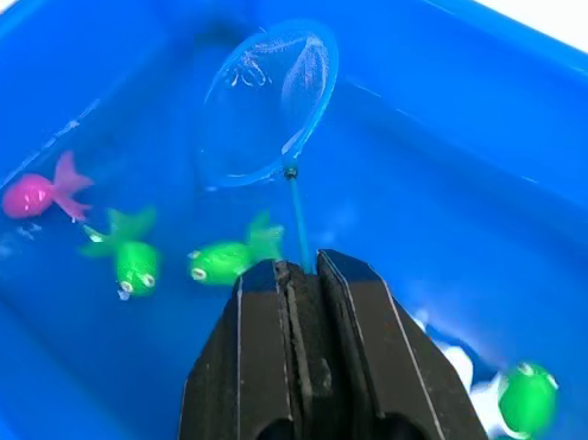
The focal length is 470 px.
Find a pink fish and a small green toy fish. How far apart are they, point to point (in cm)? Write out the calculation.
Pink fish: at (27, 197), depth: about 19.6 cm
Small green toy fish: at (136, 259), depth: about 17.7 cm
Difference in the image plane: about 5.7 cm
Depth difference = 19.6 - 17.7 = 1.9 cm
Distance = sqrt(difference in the image plane^2 + depth difference^2) = sqrt(5.7^2 + 1.9^2) = 6.0 cm
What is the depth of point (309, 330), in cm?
6.9
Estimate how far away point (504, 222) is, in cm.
17.6
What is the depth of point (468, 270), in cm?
17.1
